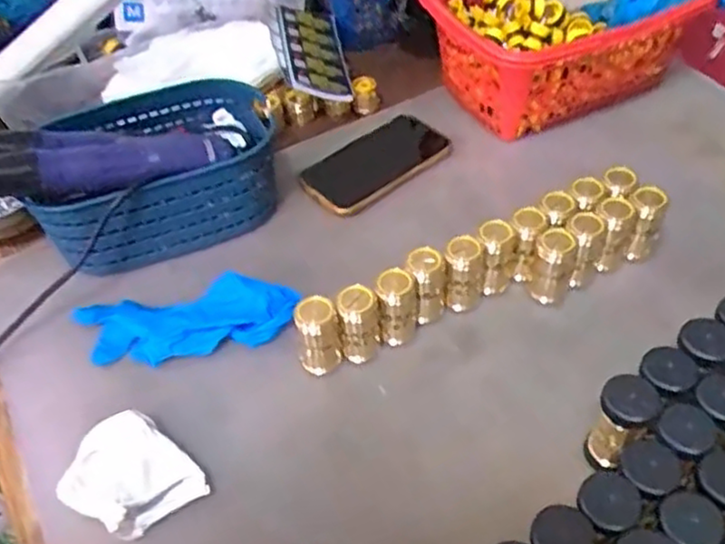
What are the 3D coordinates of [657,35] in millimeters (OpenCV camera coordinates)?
(290, -232, 688)

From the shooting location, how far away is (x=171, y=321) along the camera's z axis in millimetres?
573

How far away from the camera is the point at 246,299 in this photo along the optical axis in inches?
23.17

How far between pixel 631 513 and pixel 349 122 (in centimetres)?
51.0

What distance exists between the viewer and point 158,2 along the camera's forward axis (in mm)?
744

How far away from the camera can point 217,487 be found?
0.50m

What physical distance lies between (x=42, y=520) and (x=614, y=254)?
1.623 feet

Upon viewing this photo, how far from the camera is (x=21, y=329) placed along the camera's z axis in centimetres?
58.0

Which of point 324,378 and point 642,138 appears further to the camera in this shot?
point 642,138

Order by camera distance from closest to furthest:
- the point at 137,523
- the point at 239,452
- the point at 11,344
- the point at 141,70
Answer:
the point at 137,523 < the point at 239,452 < the point at 11,344 < the point at 141,70

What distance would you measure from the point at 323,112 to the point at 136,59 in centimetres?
19.5

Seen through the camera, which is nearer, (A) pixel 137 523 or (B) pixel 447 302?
(A) pixel 137 523

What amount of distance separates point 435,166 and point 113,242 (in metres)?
0.32

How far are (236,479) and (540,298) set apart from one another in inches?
11.26

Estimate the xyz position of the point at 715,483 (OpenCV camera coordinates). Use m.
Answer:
(0.204, 0.122, 0.404)

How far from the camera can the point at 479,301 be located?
595mm

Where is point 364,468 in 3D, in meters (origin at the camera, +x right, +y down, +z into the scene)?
(0.002, 0.140, 0.504)

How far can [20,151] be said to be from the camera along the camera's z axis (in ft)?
1.89

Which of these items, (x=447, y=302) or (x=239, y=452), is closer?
(x=239, y=452)

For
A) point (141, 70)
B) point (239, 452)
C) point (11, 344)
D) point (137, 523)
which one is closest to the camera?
point (137, 523)

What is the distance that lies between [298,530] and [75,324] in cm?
25.4

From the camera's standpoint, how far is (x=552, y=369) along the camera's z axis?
52.0cm

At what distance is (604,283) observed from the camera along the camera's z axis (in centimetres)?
59.2
